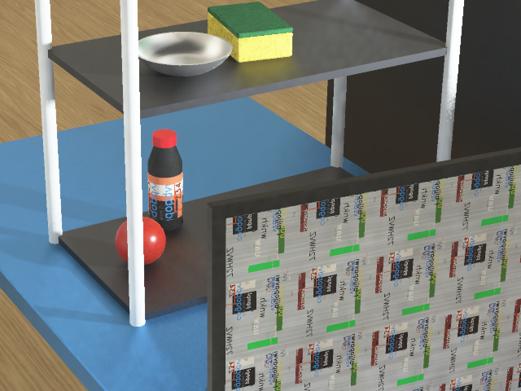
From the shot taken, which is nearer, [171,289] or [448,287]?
[448,287]

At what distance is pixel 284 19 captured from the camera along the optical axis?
5.621 feet

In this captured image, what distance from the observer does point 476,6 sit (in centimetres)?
190.4

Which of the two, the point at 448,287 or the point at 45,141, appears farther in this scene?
the point at 45,141

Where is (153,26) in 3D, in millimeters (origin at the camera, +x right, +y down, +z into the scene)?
(-407, -642, 5103)

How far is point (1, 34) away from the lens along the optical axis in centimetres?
499.1

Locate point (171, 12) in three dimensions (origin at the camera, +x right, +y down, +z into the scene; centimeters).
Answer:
(-34.9, -71.5, 525.8)

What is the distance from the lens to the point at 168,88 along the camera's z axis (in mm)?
1489

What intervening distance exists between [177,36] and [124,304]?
320 millimetres

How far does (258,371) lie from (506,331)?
0.191 metres

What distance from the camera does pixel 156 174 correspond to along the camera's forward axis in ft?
5.548

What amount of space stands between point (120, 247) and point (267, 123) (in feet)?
1.708

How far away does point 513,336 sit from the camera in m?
0.946

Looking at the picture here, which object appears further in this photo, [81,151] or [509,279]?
[81,151]

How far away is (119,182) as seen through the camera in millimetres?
1873

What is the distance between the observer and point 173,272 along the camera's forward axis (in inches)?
63.98

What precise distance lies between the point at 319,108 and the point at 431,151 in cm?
232.3

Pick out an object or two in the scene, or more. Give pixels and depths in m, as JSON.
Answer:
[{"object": "sponge", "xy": [251, 31], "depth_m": 1.558}]
